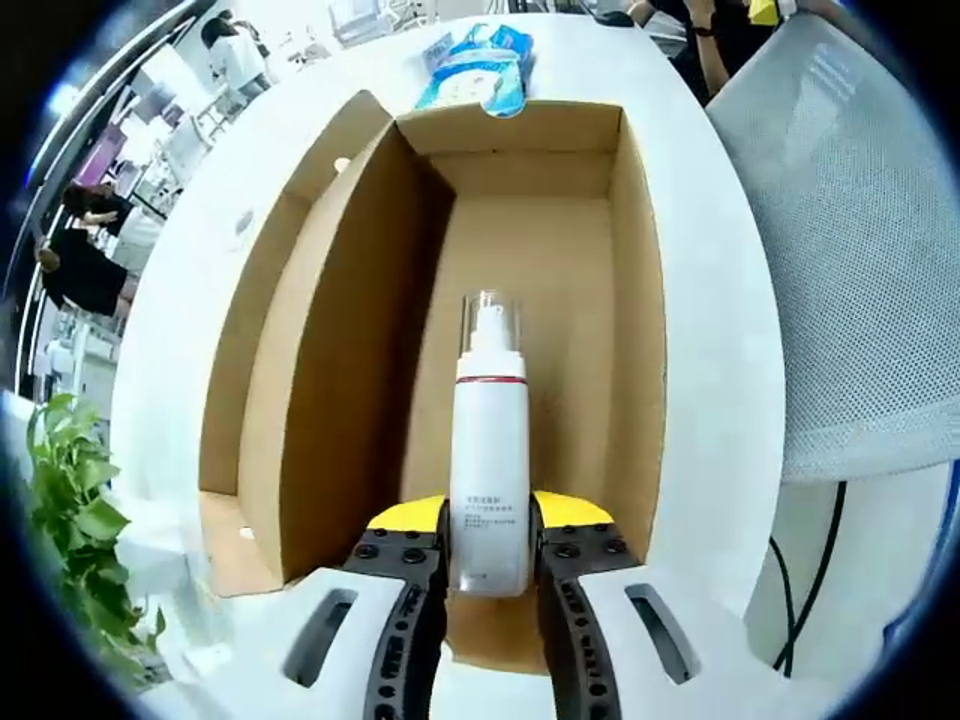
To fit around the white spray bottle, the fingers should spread 2.7 cm.
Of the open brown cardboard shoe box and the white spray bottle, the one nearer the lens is the white spray bottle.
